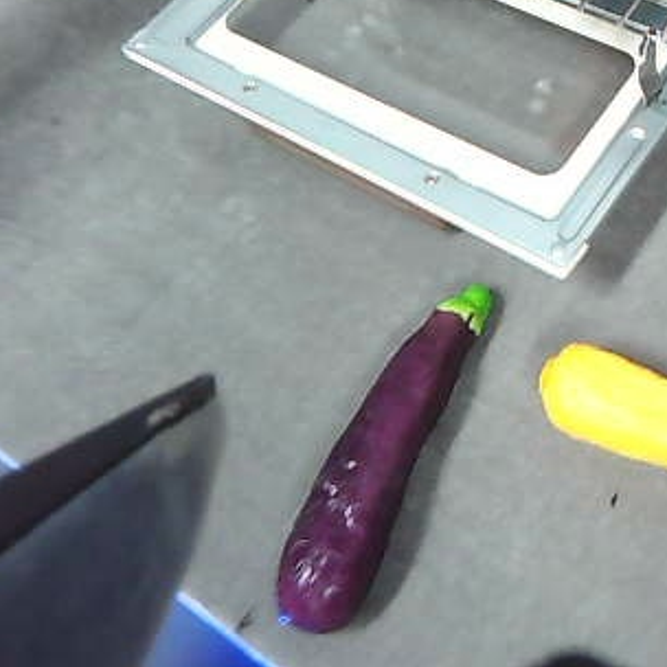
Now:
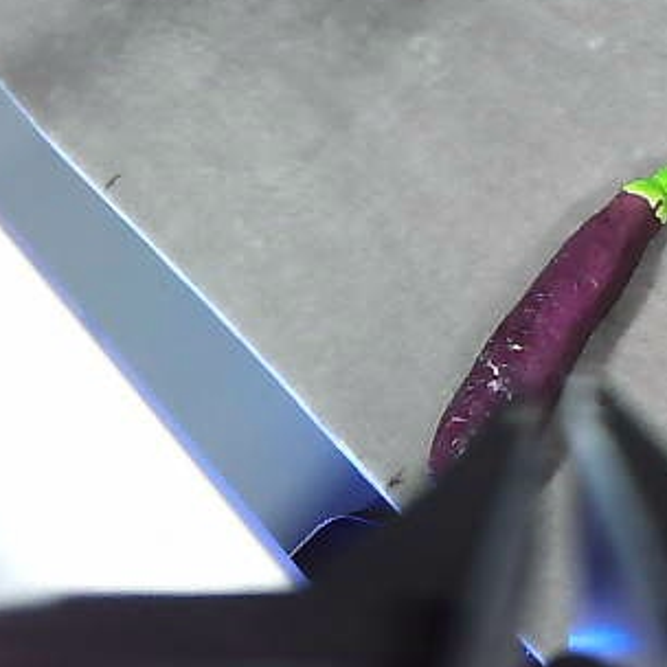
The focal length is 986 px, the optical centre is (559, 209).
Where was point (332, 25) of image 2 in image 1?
[145, 198]
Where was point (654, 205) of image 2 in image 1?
[467, 318]
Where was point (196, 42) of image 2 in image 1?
[6, 230]
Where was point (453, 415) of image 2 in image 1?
[294, 541]
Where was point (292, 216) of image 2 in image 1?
[118, 382]
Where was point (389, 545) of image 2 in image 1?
on the gripper
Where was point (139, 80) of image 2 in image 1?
out of view
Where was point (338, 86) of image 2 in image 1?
[156, 253]
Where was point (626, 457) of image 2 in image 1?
on the gripper
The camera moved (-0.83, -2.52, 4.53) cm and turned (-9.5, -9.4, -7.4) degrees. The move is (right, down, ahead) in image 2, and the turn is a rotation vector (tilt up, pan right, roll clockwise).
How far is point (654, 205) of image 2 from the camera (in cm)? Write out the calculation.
Same point in image 1: (467, 318)
Lens distortion: small
Without the rotation = (467, 318) rotated by (9.5, 9.4, 7.4) degrees = (626, 152)
Shift in y = 152 − 205 = -53 px
Pixels from centre = 152 − 209 = -57 px
Depth = (focal length × move down − pixels from centre × move ahead) / shift = (986 × (-2.52) − (-57) × 4.53) / (-53) = (-2484.72 − (-258.21)) / (-53) = -2226.51 / (-53) = 42.0 cm
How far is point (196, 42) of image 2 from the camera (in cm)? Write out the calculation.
Same point in image 1: (6, 230)
Lens distortion: small
Without the rotation = (6, 230) rotated by (9.5, 9.4, 7.4) degrees = (208, 12)
Shift in y = 12 − 42 = -30 px
Pixels from centre = 12 − 209 = -197 px
Depth = (focal length × move down − pixels from centre × move ahead) / shift = (986 × (-2.52) − (-197) × 4.53) / (-30) = (-2484.72 − (-892.41)) / (-30) = -1592.31 / (-30) = 53.1 cm
